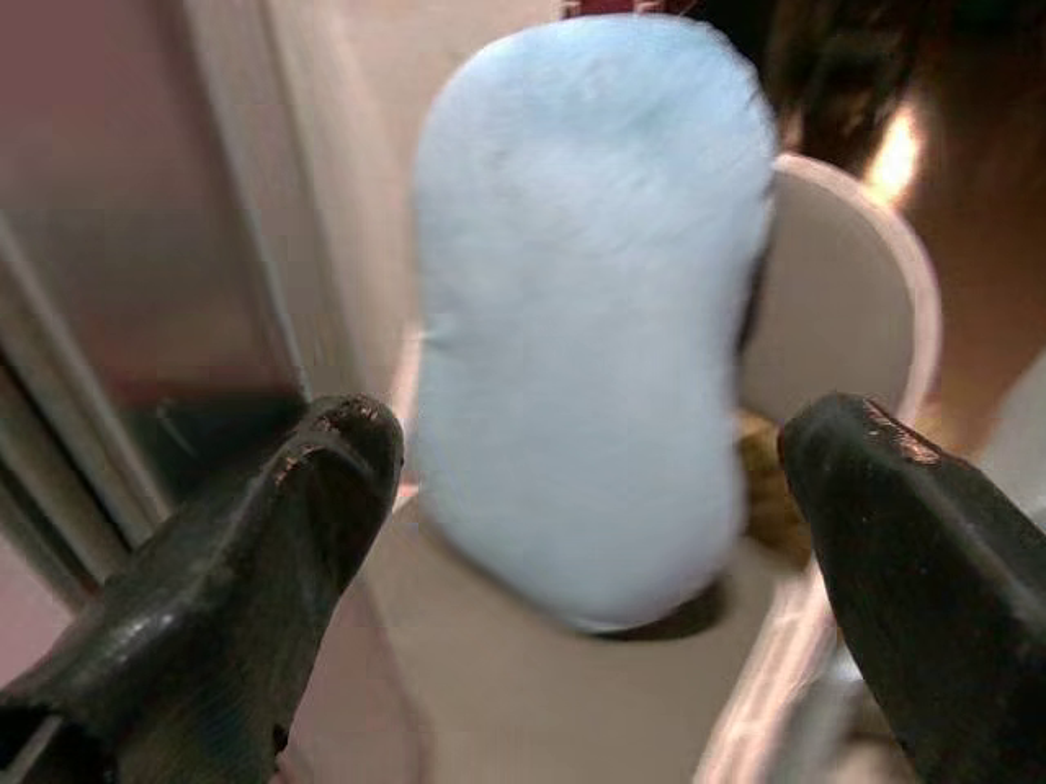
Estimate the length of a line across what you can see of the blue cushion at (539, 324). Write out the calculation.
Real span ~ 23.7 cm
Edge pixels: (422, 324), (742, 324)
Apparent span = 742 - 422 = 320 px
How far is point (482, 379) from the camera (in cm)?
49.4
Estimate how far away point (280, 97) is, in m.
0.660
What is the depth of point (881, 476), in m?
0.077
